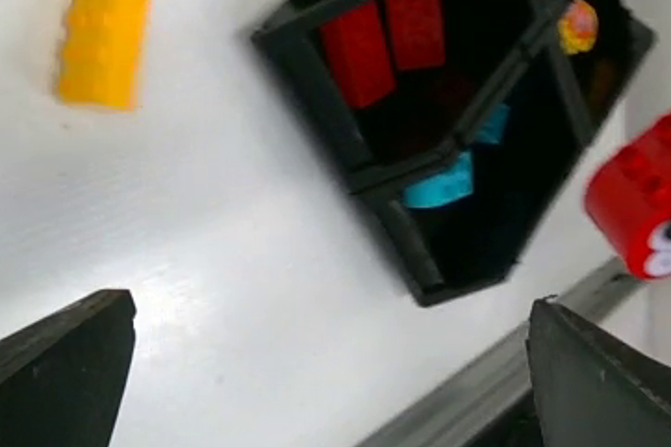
**How far forward, along the gripper's axis, is the tray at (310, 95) from the tips of the jaws, in mm? Format: JSON**
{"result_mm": 245}

**left/right distance from the fingertips to the tray
(Unit: mm) Format: JSON Use signs: + is right.**
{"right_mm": -22}

